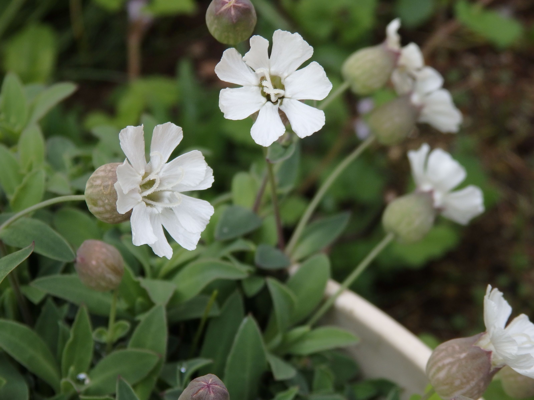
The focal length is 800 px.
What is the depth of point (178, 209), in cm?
15.2
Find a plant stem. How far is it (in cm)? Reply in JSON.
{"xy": [324, 190], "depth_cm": 19.7}
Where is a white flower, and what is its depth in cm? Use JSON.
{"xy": [162, 189], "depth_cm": 15.0}
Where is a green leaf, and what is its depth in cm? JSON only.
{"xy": [223, 334], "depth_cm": 18.1}
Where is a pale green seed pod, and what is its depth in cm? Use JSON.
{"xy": [104, 194], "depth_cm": 14.6}
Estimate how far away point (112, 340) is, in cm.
17.0
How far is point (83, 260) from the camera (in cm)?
15.7
